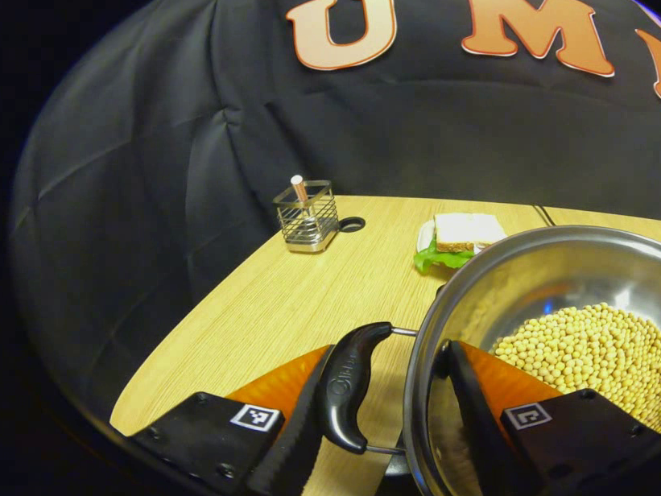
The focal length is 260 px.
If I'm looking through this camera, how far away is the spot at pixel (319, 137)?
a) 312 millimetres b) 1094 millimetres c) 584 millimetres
c
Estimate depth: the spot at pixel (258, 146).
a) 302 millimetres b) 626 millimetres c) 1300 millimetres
b
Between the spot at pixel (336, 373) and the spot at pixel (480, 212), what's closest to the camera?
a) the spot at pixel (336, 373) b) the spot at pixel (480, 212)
a
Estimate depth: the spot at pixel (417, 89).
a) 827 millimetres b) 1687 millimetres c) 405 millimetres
c
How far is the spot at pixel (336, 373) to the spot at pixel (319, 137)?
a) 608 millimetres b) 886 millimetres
a
